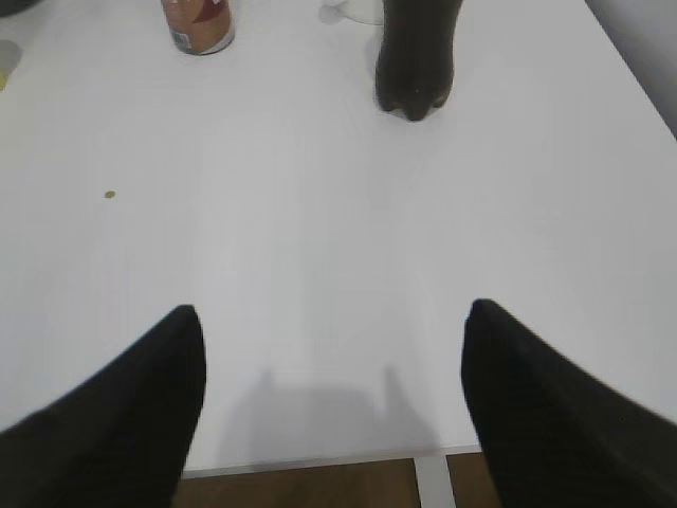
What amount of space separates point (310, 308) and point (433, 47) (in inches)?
7.15

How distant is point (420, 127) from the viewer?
378 millimetres

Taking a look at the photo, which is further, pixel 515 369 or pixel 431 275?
pixel 431 275

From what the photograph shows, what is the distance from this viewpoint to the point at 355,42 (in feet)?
1.454

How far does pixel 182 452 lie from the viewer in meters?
0.106

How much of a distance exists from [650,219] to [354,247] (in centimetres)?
18.5

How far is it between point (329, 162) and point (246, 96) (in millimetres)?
98

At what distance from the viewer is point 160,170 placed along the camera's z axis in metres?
0.356

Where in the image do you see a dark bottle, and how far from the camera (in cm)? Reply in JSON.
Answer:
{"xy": [417, 59], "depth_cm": 33.5}

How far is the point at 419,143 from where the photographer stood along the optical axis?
0.367 m

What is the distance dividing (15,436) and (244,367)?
202 mm

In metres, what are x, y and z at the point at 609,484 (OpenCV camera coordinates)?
(0.031, 0.029, 0.061)

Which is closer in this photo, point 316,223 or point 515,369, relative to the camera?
point 515,369

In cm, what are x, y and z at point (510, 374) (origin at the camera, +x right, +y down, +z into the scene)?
(3.0, 2.5, 9.3)

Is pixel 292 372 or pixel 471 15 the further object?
pixel 471 15

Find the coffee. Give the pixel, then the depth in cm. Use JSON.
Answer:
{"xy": [199, 23], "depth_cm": 41.7}

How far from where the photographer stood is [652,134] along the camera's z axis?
1.216 feet

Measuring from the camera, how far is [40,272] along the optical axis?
30.8 centimetres

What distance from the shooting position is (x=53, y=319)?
0.951 feet
